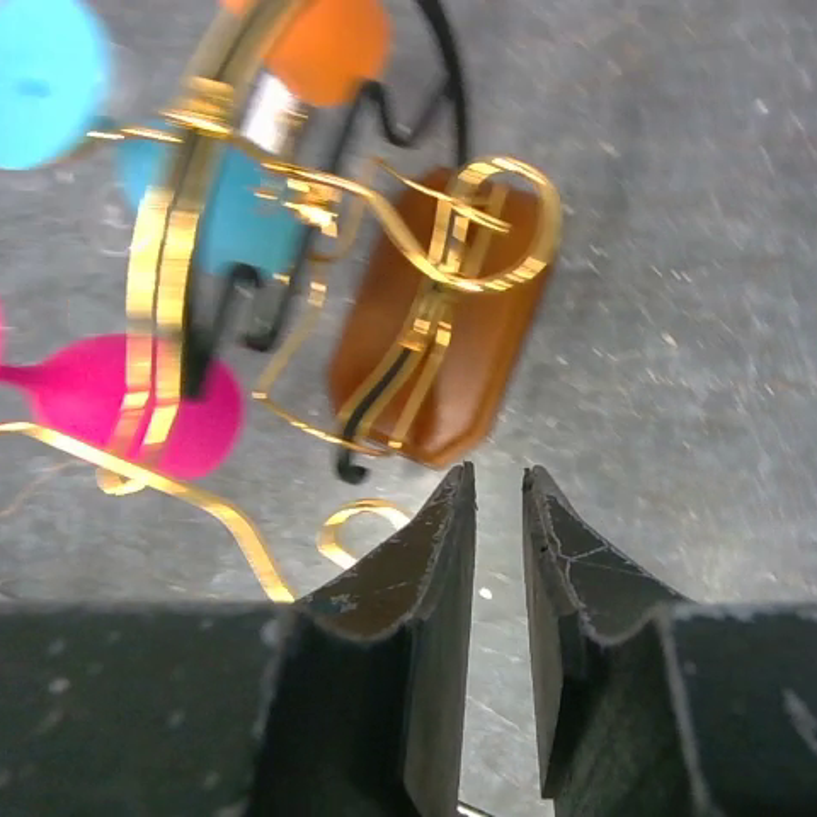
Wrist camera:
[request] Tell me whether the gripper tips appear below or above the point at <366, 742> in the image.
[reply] above
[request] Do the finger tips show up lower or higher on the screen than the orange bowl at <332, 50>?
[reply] lower
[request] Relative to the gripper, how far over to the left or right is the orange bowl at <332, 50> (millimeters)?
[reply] 101 to the left
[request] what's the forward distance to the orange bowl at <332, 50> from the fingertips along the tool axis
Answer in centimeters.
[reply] 33.8
